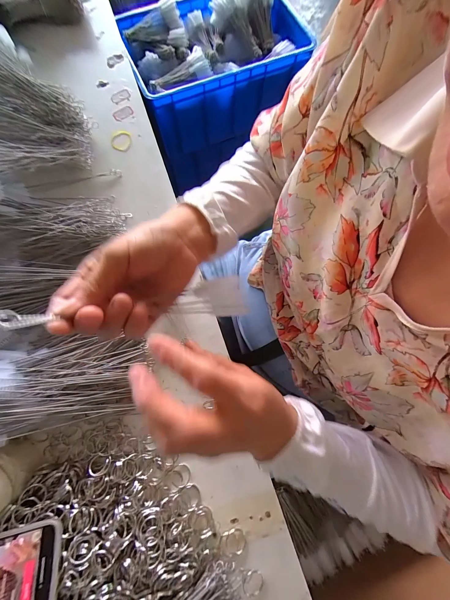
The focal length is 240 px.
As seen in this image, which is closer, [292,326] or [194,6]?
[292,326]

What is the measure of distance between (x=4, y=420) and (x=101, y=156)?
398 millimetres

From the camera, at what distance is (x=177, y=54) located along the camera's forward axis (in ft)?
2.71

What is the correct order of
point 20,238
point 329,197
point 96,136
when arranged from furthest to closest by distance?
point 96,136
point 20,238
point 329,197

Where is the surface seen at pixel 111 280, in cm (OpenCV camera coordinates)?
(-8.2, -1.4, 17.6)

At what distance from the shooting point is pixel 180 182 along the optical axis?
1.33 metres

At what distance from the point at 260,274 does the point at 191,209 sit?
17.3cm

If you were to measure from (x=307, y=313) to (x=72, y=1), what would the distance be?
2.379ft

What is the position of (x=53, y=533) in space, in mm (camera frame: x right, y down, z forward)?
(-178, 243, 253)

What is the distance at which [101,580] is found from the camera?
25.2 cm

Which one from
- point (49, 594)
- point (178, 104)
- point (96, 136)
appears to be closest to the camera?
point (49, 594)

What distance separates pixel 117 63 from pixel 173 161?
0.70 m

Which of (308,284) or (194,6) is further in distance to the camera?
(194,6)

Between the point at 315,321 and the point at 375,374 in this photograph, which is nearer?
the point at 375,374

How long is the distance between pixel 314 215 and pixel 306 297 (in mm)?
77

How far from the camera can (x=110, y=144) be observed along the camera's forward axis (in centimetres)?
42.9

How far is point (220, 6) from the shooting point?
0.81 meters

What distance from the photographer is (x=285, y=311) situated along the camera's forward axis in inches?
12.32

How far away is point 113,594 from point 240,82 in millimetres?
1193

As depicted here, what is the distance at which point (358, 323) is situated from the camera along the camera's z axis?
211 mm

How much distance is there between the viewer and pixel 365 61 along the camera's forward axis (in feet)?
0.49

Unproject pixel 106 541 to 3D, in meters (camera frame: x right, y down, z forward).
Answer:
(-0.129, 0.263, 0.266)

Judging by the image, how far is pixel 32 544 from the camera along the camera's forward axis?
0.24 m
